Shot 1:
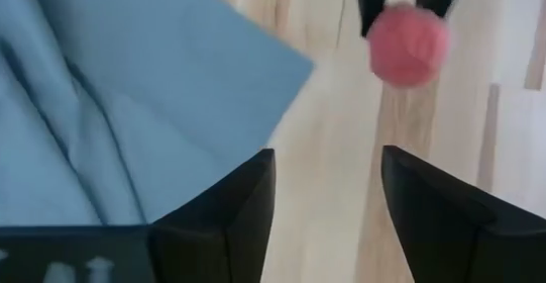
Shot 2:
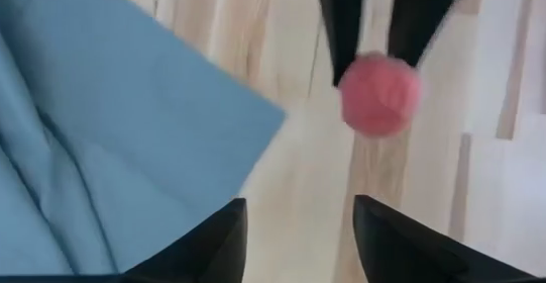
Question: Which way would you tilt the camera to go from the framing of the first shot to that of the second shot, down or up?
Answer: up

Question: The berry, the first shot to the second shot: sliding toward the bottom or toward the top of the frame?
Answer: toward the bottom

